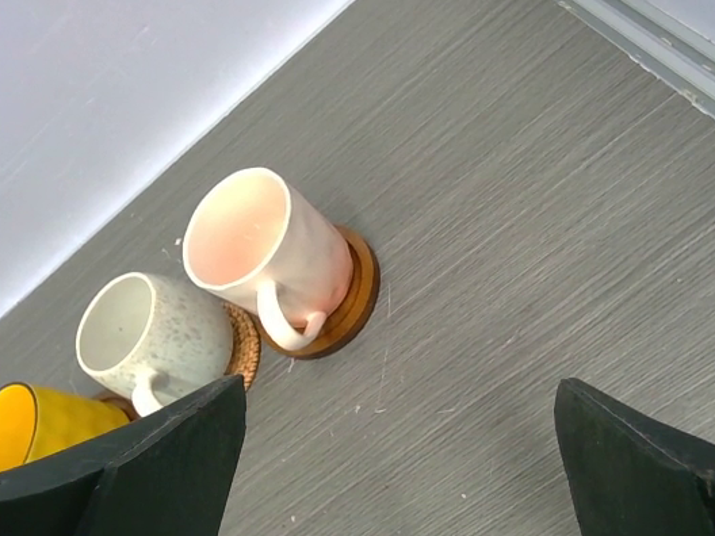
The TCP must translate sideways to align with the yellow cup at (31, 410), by 11.3 in left.
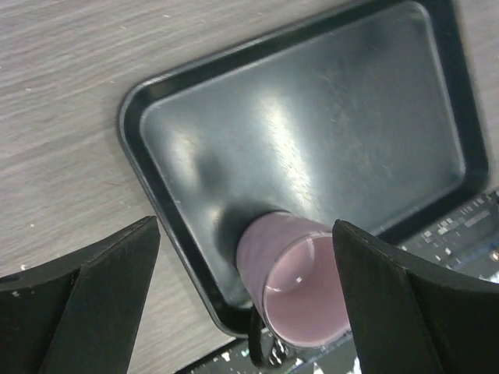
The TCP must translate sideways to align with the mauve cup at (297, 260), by 1.9 in right.
